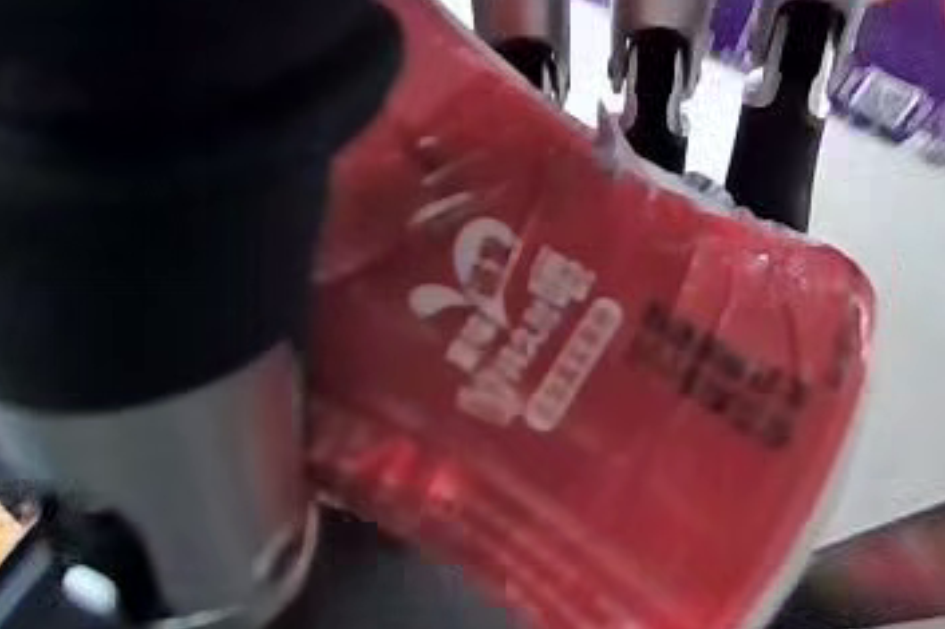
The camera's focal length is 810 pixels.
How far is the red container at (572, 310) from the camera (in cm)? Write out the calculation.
Actual span ~ 4.8 cm
Edges: (425, 548), (657, 175)
Span in pixels = sqrt((657 - 425)**2 + (548 - 175)**2) = 439 px
Distance from the camera = focal length * actual span / span in pixels = 810 * 4.8 / 439 = 8.9 cm
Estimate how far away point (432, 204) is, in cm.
8.8
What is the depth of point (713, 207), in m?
0.096
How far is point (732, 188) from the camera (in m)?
0.152
